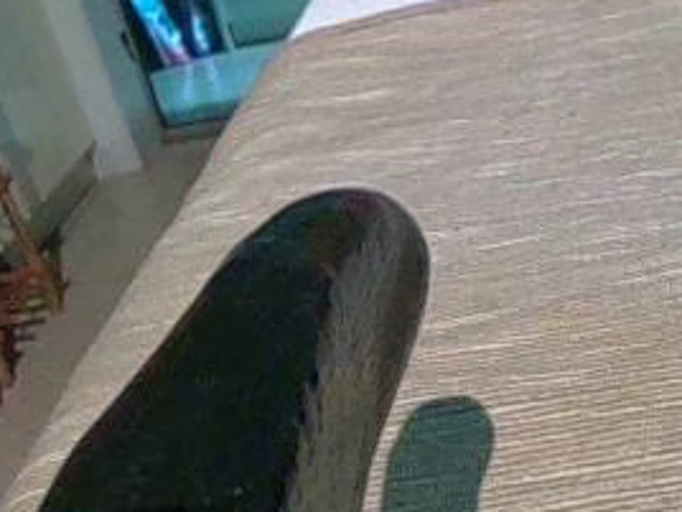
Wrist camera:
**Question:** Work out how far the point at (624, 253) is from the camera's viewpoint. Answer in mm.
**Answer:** I'd estimate 184 mm.

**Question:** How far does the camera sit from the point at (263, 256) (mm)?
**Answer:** Close to 90 mm.

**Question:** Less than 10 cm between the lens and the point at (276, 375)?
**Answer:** yep

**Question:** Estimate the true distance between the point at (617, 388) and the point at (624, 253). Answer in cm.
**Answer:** approx 3.9 cm

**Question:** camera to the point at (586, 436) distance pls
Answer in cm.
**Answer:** That's 14.6 cm.

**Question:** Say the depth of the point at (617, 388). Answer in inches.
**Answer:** 6.0 in, roughly.

